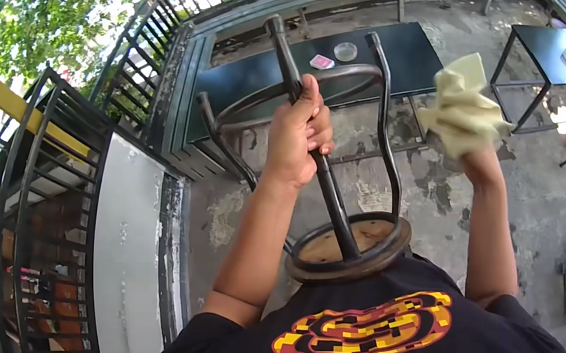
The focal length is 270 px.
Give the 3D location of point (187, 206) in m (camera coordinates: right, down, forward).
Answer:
(-0.704, 0.217, 1.868)

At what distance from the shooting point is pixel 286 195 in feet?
1.11

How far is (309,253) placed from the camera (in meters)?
0.52

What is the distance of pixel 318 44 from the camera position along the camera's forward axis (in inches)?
78.75

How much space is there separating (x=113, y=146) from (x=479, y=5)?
312.6 centimetres

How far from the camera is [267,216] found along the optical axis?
342 millimetres

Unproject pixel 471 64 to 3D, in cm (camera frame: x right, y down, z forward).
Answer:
(29.2, -17.7, 31.5)

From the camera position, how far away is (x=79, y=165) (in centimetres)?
114.2

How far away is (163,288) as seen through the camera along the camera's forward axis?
148.2 centimetres

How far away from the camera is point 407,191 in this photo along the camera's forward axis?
1446 mm

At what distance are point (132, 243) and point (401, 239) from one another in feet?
4.56

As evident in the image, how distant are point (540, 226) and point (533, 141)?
0.60m

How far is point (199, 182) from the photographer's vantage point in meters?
1.92

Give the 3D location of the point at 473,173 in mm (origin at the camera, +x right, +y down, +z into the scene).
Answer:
(279, -2, 321)

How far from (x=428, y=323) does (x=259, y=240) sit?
0.24 meters

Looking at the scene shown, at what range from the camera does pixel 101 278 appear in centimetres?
97.7
